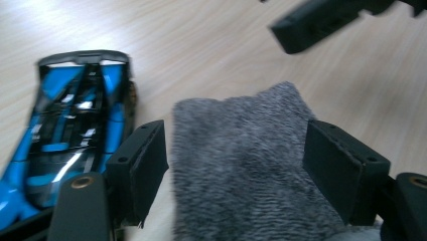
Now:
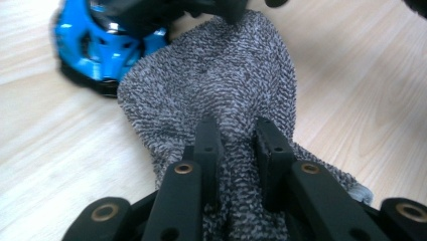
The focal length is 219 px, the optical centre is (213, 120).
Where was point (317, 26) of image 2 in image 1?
[316, 108]
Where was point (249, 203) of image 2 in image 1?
moved
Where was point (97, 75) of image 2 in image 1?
out of view
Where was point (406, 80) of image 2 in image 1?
out of view
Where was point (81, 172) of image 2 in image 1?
out of view
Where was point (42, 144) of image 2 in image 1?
out of view
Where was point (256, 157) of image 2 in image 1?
on the gripper
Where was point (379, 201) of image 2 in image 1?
out of view
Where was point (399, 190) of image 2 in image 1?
out of view
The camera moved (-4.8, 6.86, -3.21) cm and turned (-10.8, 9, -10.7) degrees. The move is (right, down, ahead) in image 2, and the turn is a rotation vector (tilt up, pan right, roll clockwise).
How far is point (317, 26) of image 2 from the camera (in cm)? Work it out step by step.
In image 1: (316, 108)
Lens distortion: small
With the camera's turn undone = (316, 108) rotated by (10.8, -9, 10.7) degrees = (282, 84)
Shift in y = 84 - 26 = 58 px
Pixels from centre = 84 - 120 = -36 px
Depth = (focal length * move down - pixels from centre * move ahead) / shift = (219 * 6.86 - (-36) * (-3.21)) / 58 = (1502.34 - 115.56) / 58 = 1386.78 / 58 = 23.9 cm
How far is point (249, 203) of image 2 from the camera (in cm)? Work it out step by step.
In image 1: it moved, so can't triangulate
Depth ~ 7.6 cm
